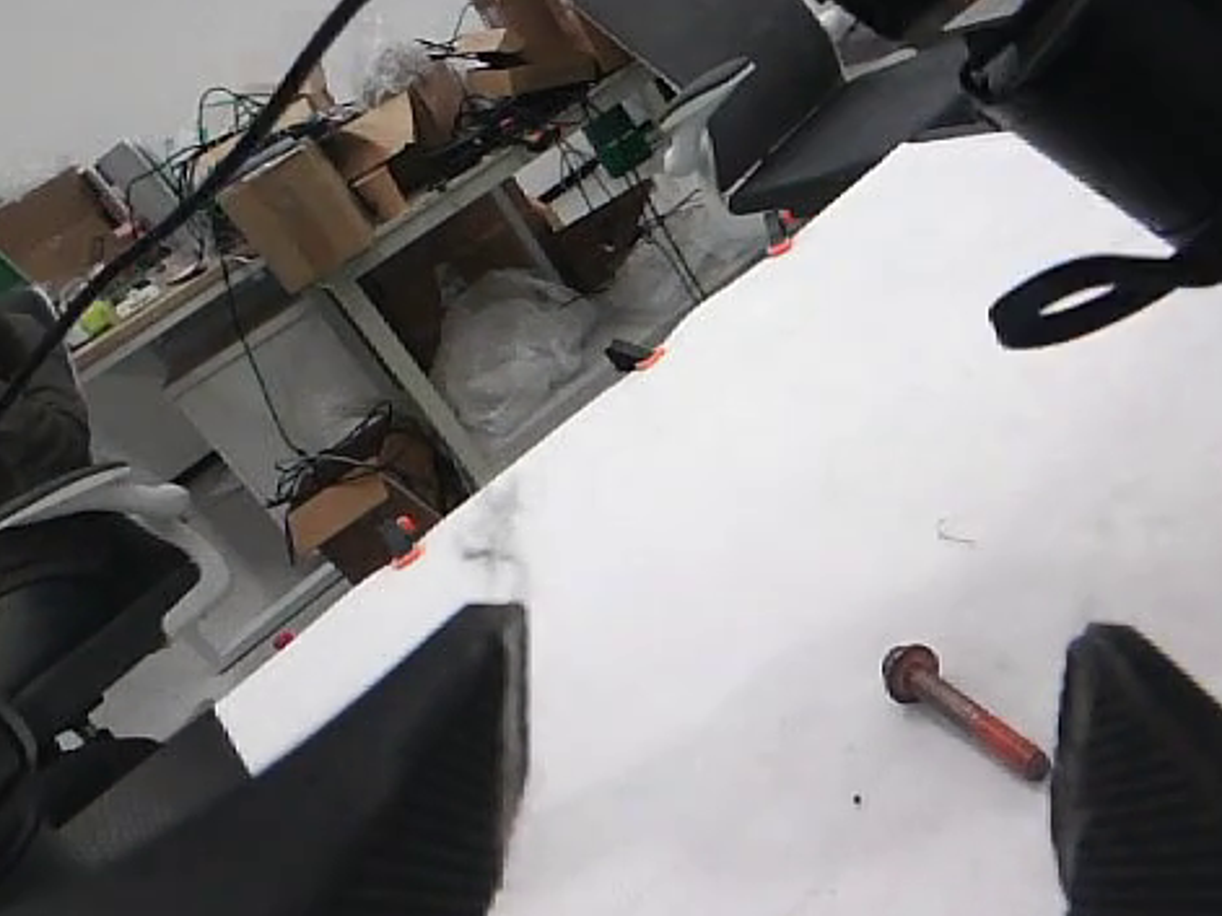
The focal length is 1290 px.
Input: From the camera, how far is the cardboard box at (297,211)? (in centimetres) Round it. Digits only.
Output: 246
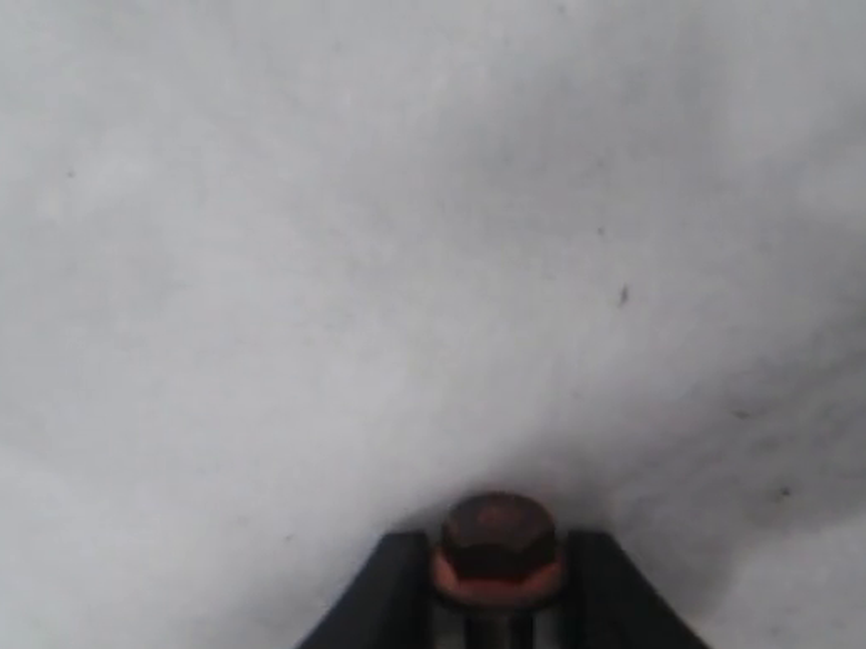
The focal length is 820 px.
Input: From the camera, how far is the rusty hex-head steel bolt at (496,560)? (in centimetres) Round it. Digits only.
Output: 11
